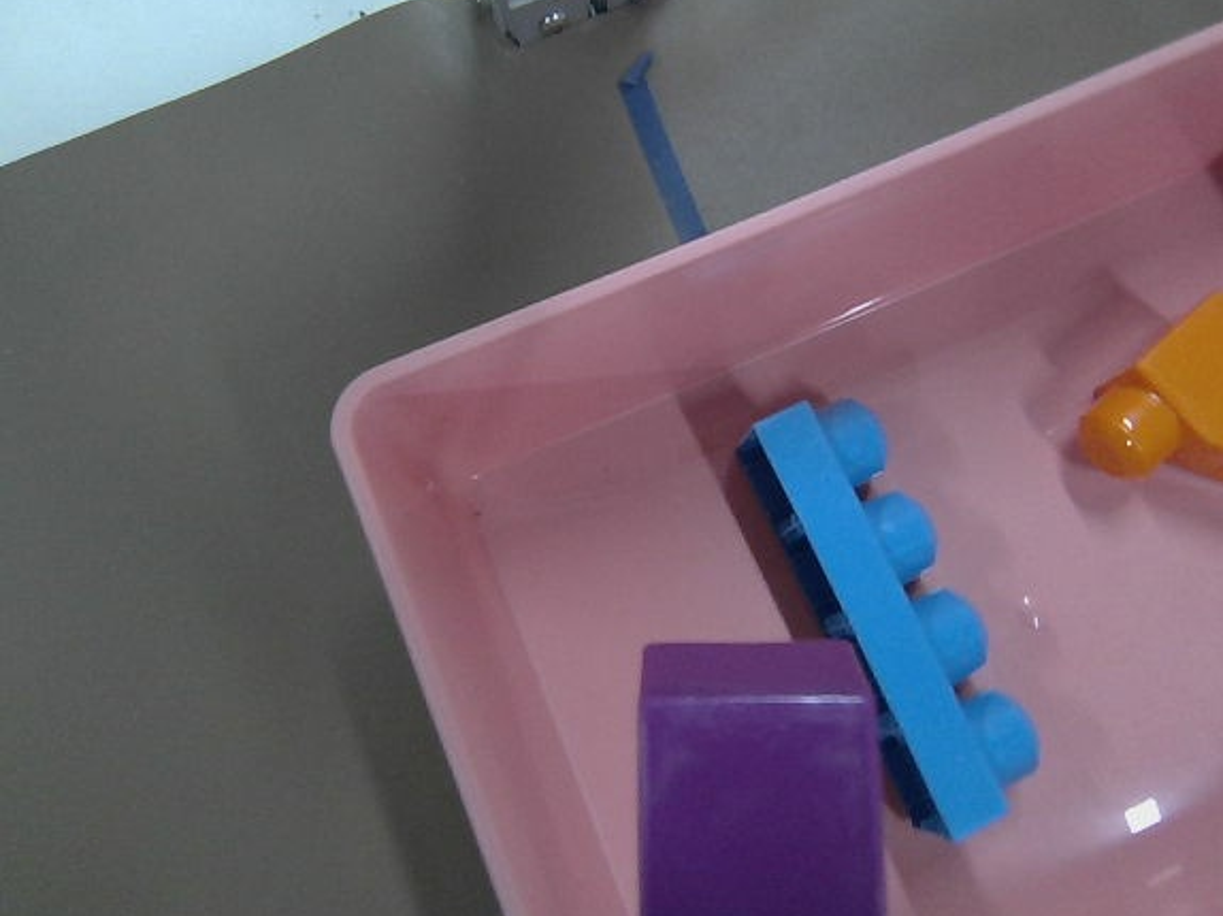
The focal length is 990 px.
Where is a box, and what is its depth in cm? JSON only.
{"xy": [429, 578], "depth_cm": 24.0}
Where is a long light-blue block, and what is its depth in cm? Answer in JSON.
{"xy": [895, 618], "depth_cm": 28.7}
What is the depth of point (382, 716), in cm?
31.2
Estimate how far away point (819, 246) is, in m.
0.260
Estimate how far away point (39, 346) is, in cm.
33.1
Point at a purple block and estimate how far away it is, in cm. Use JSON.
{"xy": [757, 791], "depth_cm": 11.8}
